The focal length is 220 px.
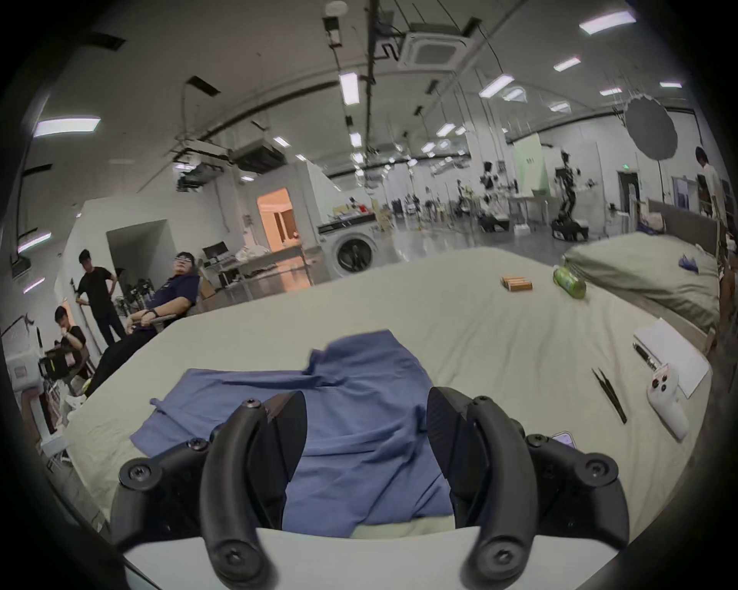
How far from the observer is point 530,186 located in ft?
12.31

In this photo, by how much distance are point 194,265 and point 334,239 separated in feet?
4.42

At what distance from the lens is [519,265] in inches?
27.76

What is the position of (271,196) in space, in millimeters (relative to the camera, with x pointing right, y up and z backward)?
(-3255, 3281, -6326)

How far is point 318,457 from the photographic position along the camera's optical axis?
0.787 ft

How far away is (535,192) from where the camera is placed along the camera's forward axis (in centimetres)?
345.8

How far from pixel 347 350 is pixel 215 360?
1.516ft

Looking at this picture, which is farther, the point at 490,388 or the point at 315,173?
the point at 315,173

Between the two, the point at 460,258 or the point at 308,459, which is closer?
the point at 308,459

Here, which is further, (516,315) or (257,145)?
(257,145)

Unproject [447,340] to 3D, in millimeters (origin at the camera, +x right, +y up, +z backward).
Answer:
(162, -92, -429)

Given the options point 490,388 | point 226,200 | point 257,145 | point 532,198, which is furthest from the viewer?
point 226,200

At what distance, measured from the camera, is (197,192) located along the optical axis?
477.1 centimetres

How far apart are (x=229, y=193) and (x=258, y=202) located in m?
1.08

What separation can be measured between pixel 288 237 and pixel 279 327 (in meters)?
7.08

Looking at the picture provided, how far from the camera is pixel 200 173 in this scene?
4.22m

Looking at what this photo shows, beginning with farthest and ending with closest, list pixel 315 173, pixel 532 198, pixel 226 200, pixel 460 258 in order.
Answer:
pixel 315 173 → pixel 226 200 → pixel 532 198 → pixel 460 258

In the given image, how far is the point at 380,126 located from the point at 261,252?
25.844ft

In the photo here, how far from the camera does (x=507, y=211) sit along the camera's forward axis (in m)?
4.32

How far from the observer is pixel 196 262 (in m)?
1.54

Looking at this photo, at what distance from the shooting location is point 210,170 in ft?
14.65

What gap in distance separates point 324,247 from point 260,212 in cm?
589.9

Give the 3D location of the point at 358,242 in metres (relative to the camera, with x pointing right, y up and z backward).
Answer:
(-0.111, 0.530, -2.122)
